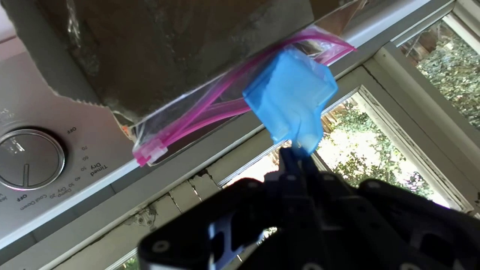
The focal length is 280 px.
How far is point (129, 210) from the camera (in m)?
0.55
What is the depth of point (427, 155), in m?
0.72
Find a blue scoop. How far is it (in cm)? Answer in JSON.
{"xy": [289, 93], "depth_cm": 16.0}
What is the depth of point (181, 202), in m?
0.61
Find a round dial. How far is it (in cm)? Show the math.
Pixel: (32, 154)
Opposite edges: (32, 129), (32, 189)
Apparent span = 189 - 129 = 60 px
Physical span ~ 6.7 cm
Distance from the camera = focal length * physical span / apparent span = 280 * 6.7 / 60 = 31.3 cm
